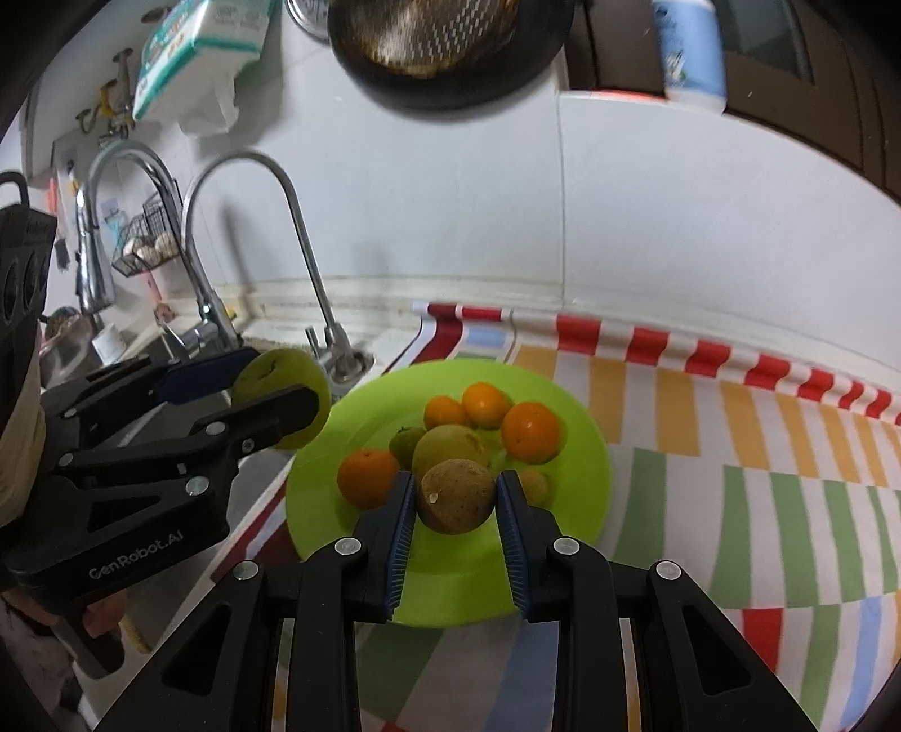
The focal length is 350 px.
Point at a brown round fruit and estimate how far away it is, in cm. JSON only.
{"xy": [455, 496], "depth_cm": 11.2}
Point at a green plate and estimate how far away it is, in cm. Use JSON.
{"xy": [455, 583], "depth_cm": 16.4}
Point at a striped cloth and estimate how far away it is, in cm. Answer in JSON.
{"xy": [718, 463], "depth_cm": 20.4}
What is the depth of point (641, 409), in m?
0.259
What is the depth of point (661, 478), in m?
0.207
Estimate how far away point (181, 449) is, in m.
0.080
